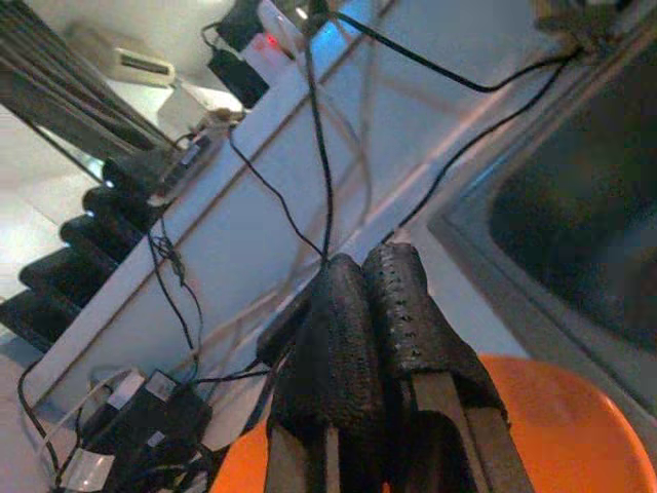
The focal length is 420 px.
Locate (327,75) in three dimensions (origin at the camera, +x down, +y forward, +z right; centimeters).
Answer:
(-20.0, 48.5, -0.4)

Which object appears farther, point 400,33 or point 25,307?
point 25,307

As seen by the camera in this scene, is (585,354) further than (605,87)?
No

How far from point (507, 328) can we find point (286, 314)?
33.1 cm

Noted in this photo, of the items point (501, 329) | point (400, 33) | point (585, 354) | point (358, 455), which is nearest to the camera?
point (358, 455)

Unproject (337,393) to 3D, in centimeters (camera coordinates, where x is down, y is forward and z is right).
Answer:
(2.1, 5.9, 0.1)

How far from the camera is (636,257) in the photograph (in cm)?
41.8

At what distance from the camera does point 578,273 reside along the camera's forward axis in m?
0.42

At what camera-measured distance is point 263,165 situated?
0.52 m

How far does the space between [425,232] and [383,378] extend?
41.3cm

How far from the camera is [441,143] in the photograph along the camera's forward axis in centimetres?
52.0

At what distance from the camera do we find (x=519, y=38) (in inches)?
18.51

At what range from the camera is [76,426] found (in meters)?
0.57

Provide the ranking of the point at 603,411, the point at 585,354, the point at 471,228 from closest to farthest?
the point at 603,411
the point at 585,354
the point at 471,228

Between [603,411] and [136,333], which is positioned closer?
[603,411]

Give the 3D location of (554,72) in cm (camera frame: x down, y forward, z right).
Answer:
(-19.8, 46.9, 25.5)

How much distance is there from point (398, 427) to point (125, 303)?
0.61m

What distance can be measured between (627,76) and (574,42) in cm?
9.8

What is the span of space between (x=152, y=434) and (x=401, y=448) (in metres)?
0.57

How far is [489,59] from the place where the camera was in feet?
1.56

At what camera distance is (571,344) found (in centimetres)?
21.8

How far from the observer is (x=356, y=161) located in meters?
0.52

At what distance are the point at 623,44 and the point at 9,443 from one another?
0.91 meters
